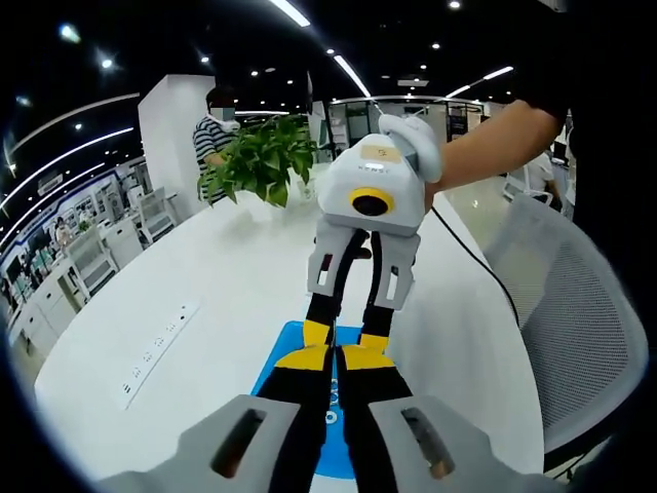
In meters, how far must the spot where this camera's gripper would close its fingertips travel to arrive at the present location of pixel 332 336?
0.042

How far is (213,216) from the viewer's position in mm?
897

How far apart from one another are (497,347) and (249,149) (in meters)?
0.733

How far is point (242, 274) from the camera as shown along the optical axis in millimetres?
453

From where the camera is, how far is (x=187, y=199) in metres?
2.490

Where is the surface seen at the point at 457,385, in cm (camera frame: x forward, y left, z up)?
(18.8, -14.8, -16.5)

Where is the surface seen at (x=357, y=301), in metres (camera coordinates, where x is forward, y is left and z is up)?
(0.348, -0.041, -0.089)

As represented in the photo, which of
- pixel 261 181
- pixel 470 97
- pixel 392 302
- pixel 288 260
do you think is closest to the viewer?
pixel 392 302

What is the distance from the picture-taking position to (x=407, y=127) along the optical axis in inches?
4.91

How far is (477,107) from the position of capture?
4042 mm

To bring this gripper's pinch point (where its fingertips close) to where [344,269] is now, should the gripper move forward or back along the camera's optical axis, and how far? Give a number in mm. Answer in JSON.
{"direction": "forward", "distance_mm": 61}

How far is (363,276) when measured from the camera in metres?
0.400

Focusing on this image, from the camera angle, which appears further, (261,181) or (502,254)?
(261,181)

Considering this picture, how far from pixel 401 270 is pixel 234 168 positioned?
601 millimetres

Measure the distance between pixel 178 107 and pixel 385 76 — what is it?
4429mm

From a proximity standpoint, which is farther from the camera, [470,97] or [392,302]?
[470,97]

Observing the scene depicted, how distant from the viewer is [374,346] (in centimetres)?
14.6

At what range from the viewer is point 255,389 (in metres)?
0.175

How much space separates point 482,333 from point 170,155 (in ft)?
11.320

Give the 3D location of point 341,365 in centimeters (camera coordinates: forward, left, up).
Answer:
(9.3, -0.4, -5.6)

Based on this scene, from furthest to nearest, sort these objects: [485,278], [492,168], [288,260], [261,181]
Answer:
[261,181] > [288,260] > [485,278] > [492,168]

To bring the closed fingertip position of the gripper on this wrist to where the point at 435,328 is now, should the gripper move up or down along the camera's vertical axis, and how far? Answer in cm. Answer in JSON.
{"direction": "down", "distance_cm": 5.8}

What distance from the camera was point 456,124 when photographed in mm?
4584

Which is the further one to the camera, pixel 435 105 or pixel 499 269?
pixel 435 105

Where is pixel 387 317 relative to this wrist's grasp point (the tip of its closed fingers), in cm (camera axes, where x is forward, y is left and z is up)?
(3.7, -3.7, 0.6)

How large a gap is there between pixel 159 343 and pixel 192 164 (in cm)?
306.0

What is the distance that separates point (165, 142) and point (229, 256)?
2992mm
